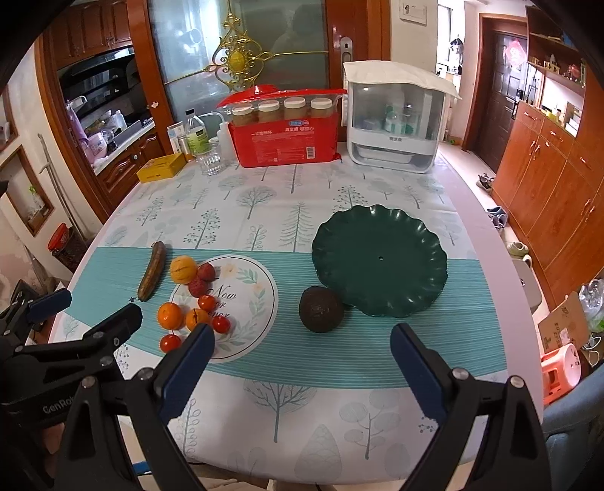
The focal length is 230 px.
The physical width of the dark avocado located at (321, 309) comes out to 62 millimetres.
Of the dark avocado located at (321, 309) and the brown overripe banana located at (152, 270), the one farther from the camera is the brown overripe banana.
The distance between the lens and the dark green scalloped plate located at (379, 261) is 380 millimetres.
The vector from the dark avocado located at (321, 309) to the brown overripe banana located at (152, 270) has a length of 327 millimetres.
